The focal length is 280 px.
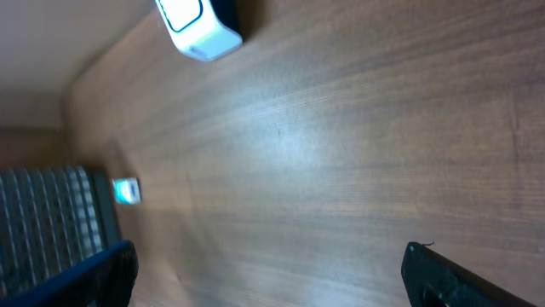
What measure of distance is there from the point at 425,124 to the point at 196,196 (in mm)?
372

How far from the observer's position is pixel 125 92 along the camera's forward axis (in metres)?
0.61

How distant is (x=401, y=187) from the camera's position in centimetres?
27.1

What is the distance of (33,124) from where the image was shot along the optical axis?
869 mm

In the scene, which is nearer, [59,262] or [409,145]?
[409,145]

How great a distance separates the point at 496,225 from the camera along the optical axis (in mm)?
227

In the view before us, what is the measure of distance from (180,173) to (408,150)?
385mm

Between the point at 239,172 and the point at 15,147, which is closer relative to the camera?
the point at 239,172

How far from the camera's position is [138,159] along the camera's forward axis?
0.61 meters

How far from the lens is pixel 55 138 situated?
90.2 cm

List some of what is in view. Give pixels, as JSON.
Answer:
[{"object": "wire basket", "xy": [46, 213]}]

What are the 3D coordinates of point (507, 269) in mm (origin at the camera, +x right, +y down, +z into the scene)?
(196, 95, 225)

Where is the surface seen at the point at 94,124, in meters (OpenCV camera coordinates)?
(-0.474, -0.078, 0.744)

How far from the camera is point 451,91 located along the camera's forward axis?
0.780 feet

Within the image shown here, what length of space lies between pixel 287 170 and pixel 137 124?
398 mm

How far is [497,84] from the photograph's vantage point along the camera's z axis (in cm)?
21.8

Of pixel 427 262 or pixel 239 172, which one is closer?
pixel 427 262

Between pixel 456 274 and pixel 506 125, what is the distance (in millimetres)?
211
